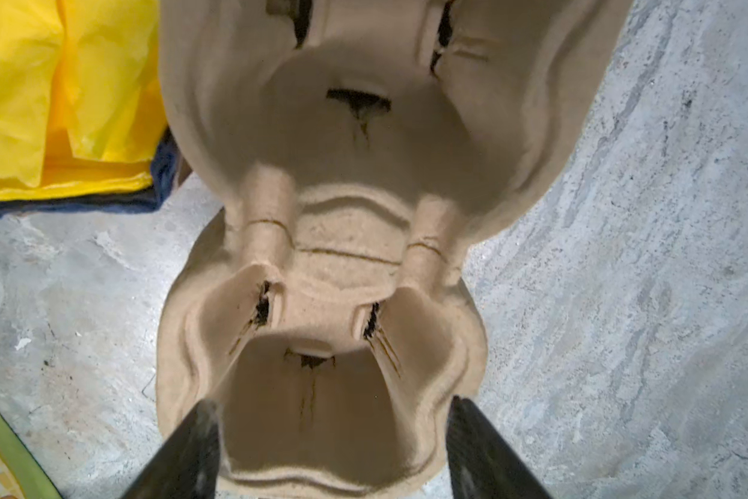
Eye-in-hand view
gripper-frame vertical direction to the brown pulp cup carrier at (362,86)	up
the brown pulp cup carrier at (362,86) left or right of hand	right
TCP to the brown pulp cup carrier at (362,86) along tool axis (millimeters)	71
